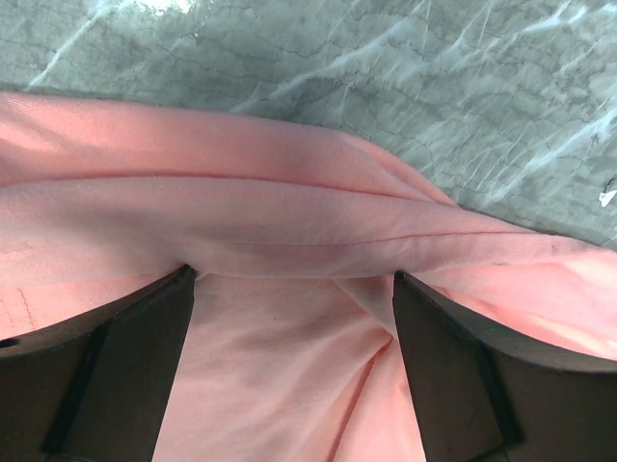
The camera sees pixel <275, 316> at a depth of 16.7 centimetres.
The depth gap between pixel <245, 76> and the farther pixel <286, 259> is 2.1 centimetres.
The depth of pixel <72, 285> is 14.4 centimetres.
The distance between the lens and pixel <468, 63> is 14.1 centimetres.
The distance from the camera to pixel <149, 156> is 12.7 centimetres.
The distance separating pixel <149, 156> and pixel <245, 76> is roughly 4.2 centimetres.
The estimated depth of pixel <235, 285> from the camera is 15.9 centimetres.
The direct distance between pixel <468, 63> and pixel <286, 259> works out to 10.2 centimetres.
